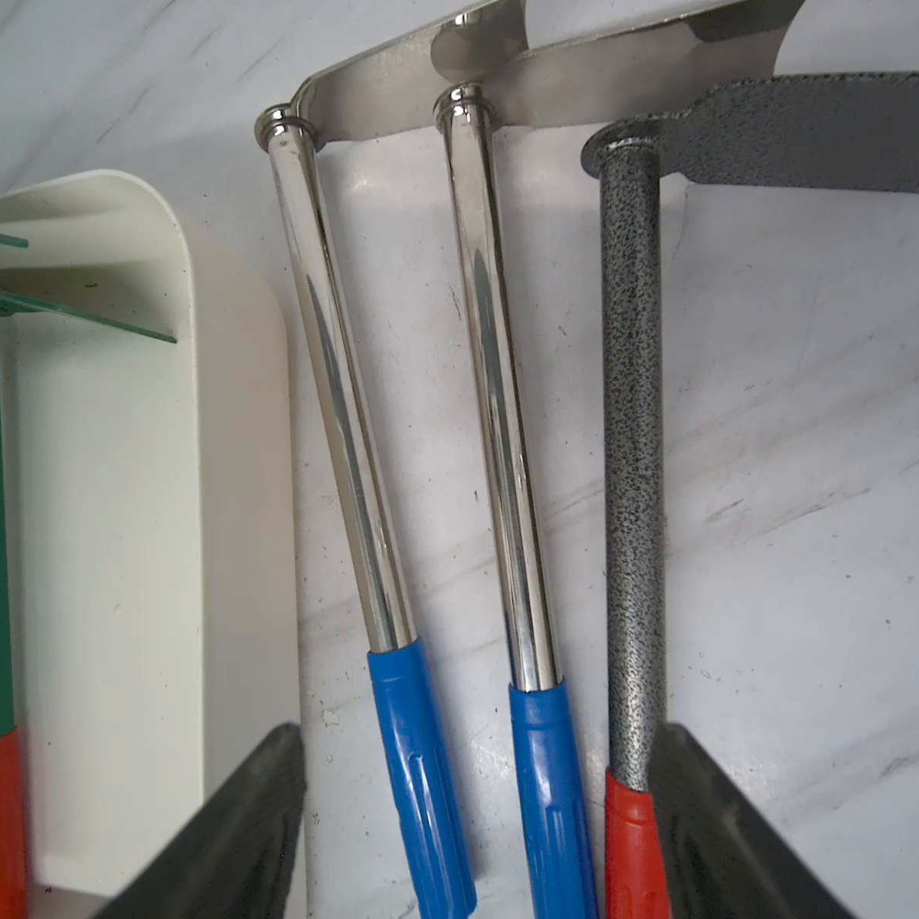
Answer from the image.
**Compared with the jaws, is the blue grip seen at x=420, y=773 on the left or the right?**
left

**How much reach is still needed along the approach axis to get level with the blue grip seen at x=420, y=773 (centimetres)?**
8.0 cm

